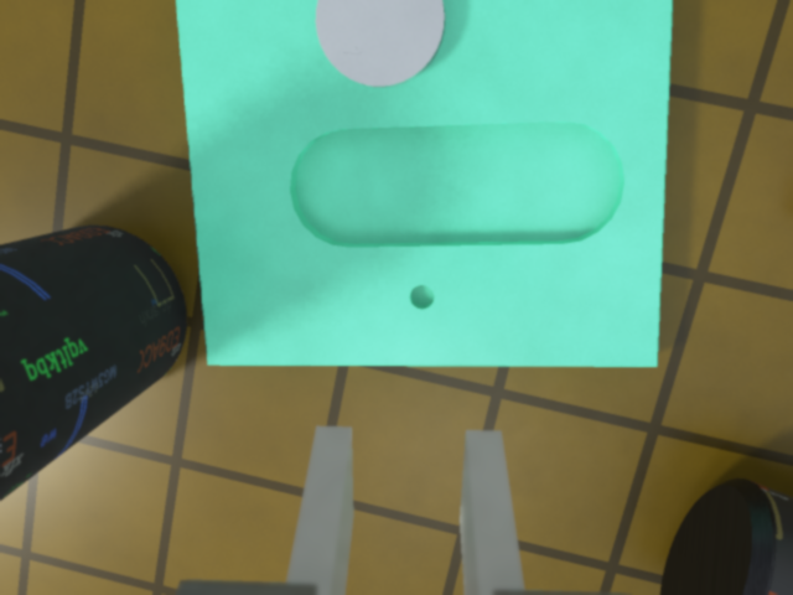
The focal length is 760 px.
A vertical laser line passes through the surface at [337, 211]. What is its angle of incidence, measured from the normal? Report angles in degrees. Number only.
0
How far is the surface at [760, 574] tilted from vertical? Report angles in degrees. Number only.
36
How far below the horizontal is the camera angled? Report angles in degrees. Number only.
76
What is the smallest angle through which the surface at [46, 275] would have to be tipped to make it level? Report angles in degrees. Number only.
90
